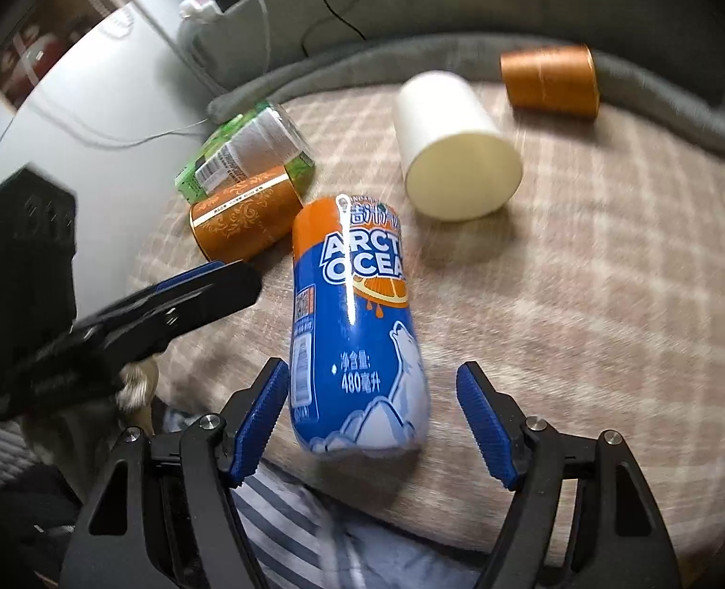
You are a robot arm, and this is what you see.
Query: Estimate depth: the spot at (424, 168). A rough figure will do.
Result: The estimated depth of the spot at (424, 168) from the camera is 14 cm.
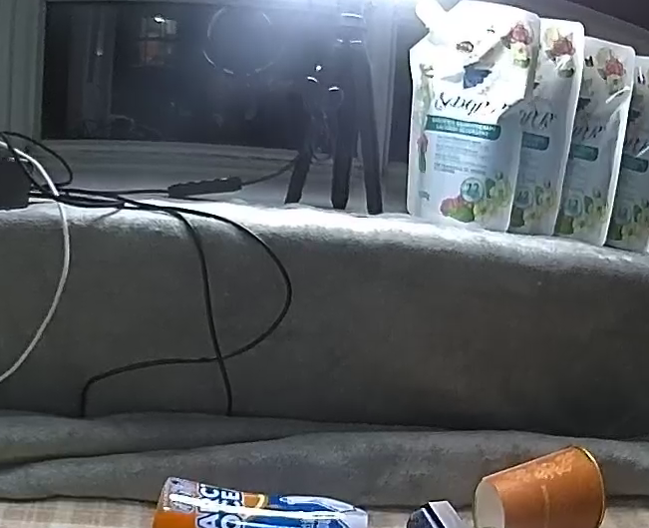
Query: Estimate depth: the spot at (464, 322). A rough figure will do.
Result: The estimated depth of the spot at (464, 322) from the camera is 47 cm.
